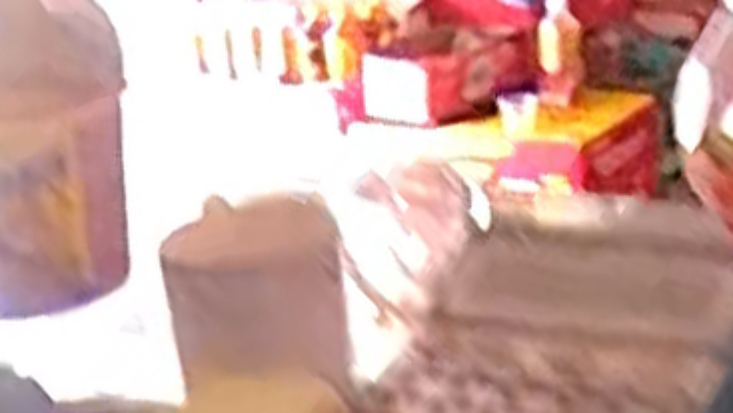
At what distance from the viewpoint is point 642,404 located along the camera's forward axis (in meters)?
0.589

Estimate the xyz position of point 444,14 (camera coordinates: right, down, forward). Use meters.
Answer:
(0.130, -0.319, 2.465)

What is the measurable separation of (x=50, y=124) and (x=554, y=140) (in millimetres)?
1514

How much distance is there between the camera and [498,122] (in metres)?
2.289

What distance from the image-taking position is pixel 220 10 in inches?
103.20

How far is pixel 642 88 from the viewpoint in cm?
237.5

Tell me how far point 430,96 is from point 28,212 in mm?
1609

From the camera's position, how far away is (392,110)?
2.385m

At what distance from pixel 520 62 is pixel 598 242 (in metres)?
1.720

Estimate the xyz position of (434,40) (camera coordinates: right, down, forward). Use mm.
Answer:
(113, -276, 2467)

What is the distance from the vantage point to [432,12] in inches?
97.17

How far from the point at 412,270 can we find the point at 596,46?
6.117 ft

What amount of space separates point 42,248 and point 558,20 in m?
1.639

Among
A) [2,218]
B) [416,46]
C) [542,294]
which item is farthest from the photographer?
[416,46]

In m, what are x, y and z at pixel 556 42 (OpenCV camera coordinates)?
(0.297, -0.256, 2.302)

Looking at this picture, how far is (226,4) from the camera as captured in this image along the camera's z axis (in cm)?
261.4

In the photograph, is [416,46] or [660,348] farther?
[416,46]

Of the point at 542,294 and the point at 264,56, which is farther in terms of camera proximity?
the point at 264,56

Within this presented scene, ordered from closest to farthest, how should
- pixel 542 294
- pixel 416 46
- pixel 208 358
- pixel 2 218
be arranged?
pixel 208 358 → pixel 542 294 → pixel 2 218 → pixel 416 46

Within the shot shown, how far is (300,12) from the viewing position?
246.3 cm

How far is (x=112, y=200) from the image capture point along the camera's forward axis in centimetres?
84.1

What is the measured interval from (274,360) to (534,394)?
0.110 metres

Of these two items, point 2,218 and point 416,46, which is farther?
point 416,46
